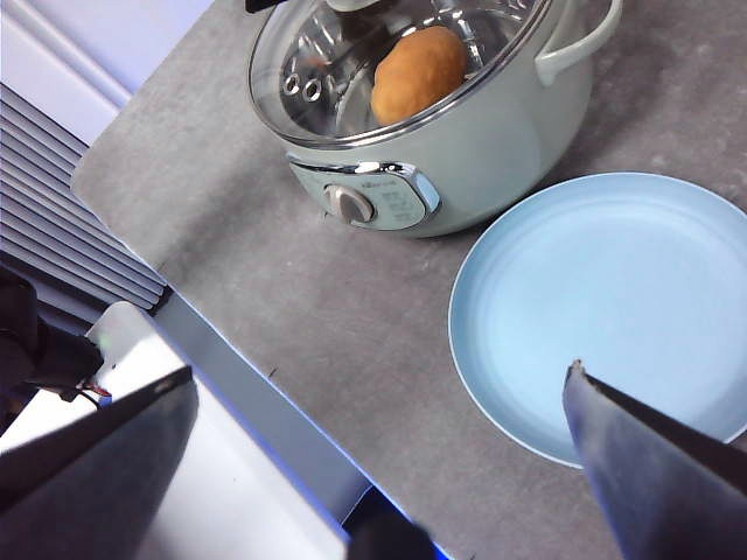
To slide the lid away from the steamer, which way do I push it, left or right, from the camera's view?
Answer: left
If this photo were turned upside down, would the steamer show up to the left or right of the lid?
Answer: left
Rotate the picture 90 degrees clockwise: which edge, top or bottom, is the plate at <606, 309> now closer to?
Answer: bottom
